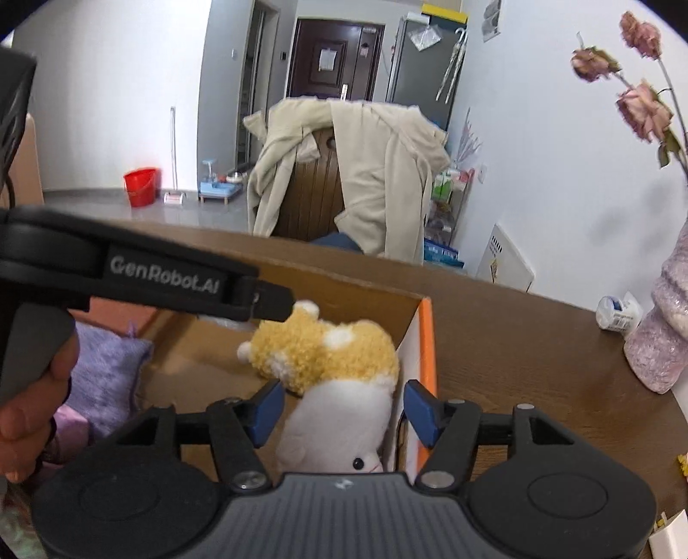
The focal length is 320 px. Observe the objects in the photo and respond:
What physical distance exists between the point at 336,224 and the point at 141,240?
833mm

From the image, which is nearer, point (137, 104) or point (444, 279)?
point (444, 279)

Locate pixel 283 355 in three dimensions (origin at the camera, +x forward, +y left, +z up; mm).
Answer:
(206, 42, -30)

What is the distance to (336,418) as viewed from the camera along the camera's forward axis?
16.6 centimetres

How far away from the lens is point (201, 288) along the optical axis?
9.4 cm

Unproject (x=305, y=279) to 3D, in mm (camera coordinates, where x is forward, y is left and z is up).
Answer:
(240, 31, 23)

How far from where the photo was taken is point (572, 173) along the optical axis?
65.1cm

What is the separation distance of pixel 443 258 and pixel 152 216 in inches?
84.69

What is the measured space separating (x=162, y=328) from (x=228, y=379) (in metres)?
0.077

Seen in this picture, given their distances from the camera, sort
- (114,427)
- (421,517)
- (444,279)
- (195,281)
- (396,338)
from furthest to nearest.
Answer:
(444,279)
(396,338)
(114,427)
(195,281)
(421,517)

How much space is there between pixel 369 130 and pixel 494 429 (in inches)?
33.51

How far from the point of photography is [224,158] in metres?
2.710

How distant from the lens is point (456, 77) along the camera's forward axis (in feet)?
6.425

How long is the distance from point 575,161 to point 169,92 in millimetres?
2746

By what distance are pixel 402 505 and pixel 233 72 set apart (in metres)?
3.326

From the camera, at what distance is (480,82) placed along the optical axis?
1.447m

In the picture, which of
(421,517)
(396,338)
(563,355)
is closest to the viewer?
(421,517)

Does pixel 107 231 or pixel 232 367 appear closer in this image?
pixel 107 231

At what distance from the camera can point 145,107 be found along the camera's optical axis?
1901 millimetres

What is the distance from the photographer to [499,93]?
1.169 m

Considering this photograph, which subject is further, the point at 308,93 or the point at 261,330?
the point at 308,93

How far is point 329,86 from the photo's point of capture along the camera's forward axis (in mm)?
3503

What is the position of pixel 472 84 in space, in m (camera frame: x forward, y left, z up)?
(1.627, -0.844, 1.516)
